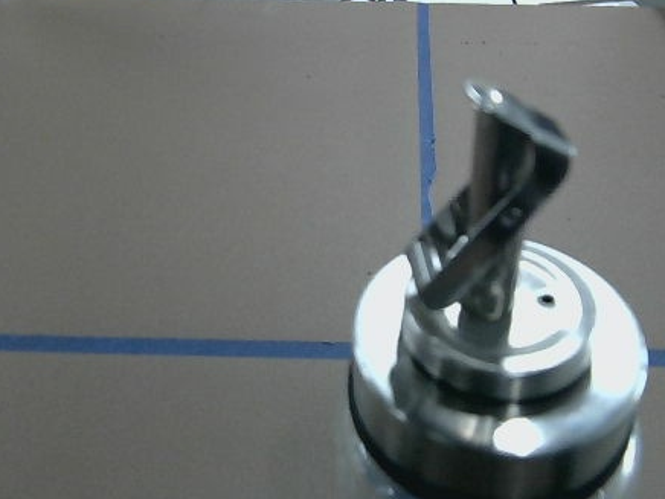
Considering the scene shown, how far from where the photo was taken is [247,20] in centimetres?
60.1

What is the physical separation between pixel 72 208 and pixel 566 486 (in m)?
0.364

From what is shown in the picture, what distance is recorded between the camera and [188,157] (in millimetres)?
453

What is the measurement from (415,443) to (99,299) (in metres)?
0.281

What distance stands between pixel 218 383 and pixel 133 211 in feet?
0.457

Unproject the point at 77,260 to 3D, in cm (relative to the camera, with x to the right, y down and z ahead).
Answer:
(-13.5, 0.5, 38.4)

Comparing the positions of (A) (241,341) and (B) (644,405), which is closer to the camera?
(B) (644,405)

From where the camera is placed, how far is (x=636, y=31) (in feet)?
1.889

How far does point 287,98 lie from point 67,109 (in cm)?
15.1

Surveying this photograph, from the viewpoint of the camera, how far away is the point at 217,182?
43.3cm

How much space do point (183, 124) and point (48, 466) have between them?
0.838 ft

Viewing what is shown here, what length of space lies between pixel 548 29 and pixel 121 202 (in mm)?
380

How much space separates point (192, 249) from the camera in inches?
15.27

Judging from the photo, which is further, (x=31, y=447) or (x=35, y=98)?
(x=35, y=98)

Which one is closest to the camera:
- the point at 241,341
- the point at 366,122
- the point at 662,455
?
the point at 662,455

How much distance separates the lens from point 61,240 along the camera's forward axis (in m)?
0.397

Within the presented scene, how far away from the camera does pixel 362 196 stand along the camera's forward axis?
1.376 ft

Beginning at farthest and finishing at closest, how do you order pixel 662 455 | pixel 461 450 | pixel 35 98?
pixel 35 98, pixel 662 455, pixel 461 450

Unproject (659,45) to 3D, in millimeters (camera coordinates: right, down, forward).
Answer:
(267, -167, 556)

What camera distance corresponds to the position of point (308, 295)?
36.0cm

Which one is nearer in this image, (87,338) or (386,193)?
(87,338)

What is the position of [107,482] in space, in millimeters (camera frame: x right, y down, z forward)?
(-88, 92, 287)

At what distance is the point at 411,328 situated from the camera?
11.6 cm
